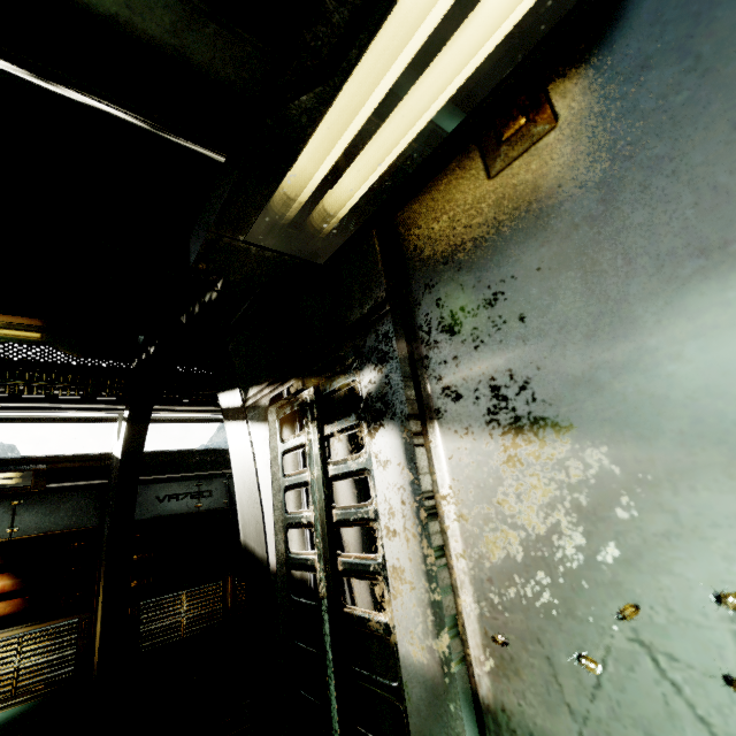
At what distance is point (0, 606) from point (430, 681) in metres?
7.33

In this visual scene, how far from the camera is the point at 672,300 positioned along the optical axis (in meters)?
0.49

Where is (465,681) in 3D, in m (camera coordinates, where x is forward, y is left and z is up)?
(0.68, -0.18, -0.58)

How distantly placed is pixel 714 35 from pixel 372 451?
0.89 meters

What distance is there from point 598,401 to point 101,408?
6.25m

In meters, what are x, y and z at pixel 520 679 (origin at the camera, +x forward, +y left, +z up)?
(0.61, -0.25, -0.51)

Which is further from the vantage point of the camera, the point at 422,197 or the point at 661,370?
the point at 422,197

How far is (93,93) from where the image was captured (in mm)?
786

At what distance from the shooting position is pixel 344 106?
2.30 ft

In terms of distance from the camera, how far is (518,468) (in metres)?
0.64

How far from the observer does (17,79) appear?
1.06 metres

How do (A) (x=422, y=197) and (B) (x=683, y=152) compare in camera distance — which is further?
(A) (x=422, y=197)

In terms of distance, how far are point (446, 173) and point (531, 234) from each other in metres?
0.29

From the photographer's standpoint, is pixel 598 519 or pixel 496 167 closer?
pixel 598 519

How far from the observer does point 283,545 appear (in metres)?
1.28

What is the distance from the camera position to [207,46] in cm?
60

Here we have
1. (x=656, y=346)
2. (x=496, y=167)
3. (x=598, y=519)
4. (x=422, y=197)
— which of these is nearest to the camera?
(x=656, y=346)

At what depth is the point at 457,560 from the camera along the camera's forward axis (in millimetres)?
722

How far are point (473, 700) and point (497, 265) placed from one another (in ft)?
2.65

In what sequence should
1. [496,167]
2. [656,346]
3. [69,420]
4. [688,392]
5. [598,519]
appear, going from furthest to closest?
[69,420] > [496,167] > [598,519] > [656,346] > [688,392]

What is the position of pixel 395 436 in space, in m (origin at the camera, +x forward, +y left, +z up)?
(0.85, -0.06, -0.16)

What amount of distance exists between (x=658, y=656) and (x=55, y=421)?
6962 millimetres

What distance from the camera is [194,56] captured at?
2.01 feet
